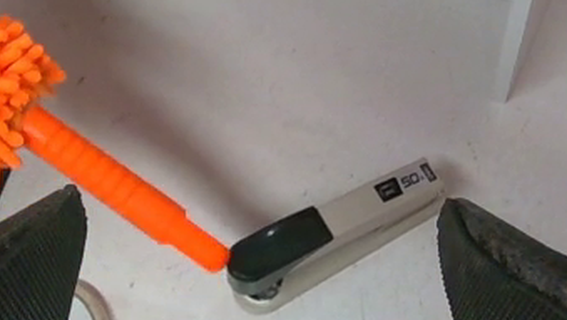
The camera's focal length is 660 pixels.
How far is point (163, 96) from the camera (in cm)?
52.3
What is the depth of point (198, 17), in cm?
55.3
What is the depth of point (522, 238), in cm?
11.5
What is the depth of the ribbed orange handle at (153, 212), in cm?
35.7
